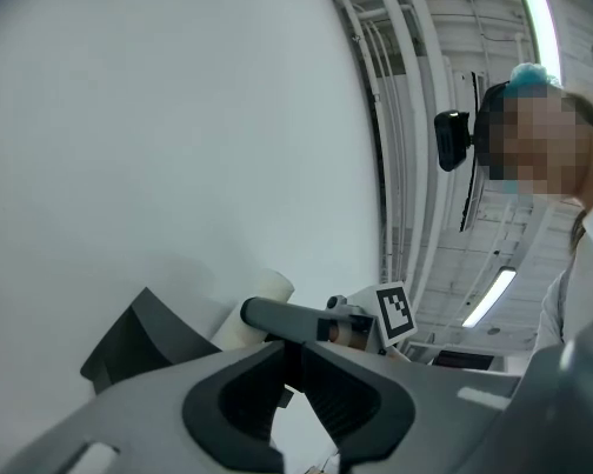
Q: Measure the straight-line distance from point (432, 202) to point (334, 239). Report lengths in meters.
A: ~1.311 m.
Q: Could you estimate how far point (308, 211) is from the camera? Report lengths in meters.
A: ~0.394 m.
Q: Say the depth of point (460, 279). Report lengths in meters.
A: ~1.847 m.
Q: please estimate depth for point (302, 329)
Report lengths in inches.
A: ~5.4 in.
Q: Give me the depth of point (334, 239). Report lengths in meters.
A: ~0.549 m.
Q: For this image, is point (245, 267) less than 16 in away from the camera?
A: Yep.
